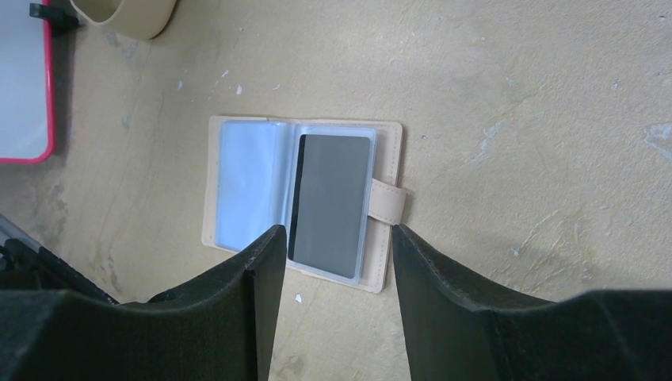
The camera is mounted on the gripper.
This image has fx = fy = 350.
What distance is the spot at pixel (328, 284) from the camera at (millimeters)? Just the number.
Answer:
232
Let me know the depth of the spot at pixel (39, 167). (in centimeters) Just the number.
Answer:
42.4
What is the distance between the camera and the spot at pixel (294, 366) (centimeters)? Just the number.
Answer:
24.6
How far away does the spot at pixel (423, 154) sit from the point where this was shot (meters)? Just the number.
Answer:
0.201
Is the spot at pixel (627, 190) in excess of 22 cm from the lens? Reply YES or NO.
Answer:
NO.
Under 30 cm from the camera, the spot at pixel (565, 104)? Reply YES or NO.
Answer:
YES.
